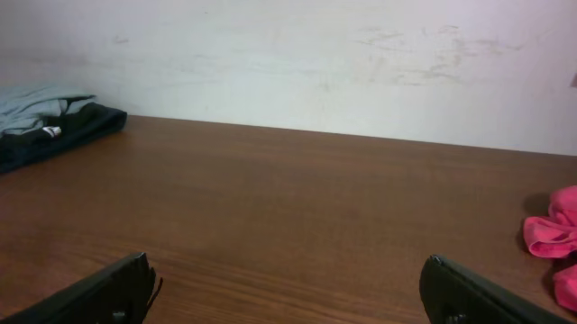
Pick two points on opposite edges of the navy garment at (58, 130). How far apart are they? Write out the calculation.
True span: about 6.8 cm
Edges: (53, 117), (66, 150)
Span in the image = sqrt((66 - 53)^2 + (150 - 117)^2) = 35 px
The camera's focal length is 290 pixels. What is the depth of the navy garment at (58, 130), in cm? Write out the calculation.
Distance from the camera = focal length * true span / span in the image = 290 * 6.8 / 35 = 56.3 cm
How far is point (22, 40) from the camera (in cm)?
68.8
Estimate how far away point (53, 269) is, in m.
0.308
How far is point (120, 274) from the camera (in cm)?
7.8
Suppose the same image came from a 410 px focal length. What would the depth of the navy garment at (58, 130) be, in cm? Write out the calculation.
Distance from the camera = focal length * true span / span in the image = 410 * 6.8 / 35 = 79.7 cm
